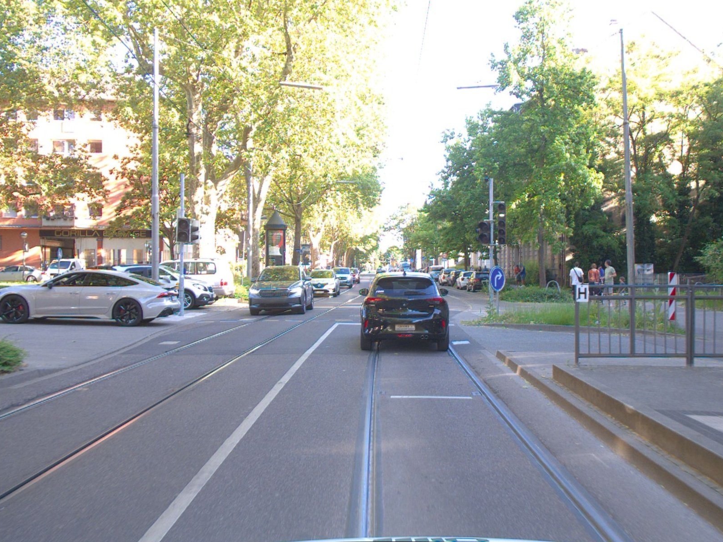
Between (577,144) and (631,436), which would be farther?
(577,144)

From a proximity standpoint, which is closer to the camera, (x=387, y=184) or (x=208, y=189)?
(x=208, y=189)

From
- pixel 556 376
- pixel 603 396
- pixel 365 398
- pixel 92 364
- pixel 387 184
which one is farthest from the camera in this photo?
pixel 387 184

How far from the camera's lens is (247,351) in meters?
13.8

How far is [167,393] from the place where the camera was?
929 centimetres

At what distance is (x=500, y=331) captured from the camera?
685 inches

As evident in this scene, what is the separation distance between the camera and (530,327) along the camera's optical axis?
17729 mm

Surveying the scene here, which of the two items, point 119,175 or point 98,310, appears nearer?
point 98,310

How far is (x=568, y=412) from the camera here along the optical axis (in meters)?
7.59

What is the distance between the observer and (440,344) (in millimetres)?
13444

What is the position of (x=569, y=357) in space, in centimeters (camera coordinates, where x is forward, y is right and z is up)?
(1081, 311, -124)

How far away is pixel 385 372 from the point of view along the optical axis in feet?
36.3

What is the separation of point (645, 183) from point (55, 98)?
119ft

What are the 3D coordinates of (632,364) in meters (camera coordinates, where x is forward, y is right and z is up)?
(8.98, 3.39, -1.12)

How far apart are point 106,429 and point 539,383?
16.9 feet

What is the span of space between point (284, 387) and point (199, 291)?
19.4 meters

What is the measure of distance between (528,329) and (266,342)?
6.36 m

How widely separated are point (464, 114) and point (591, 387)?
42158 mm

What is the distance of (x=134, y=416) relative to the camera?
7.88 meters

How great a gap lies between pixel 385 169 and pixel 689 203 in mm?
33964

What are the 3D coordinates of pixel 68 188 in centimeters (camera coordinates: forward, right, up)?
(5534, -2180, 588)

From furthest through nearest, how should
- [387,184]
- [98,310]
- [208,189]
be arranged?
[387,184] > [208,189] > [98,310]

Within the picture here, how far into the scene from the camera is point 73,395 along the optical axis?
9252mm
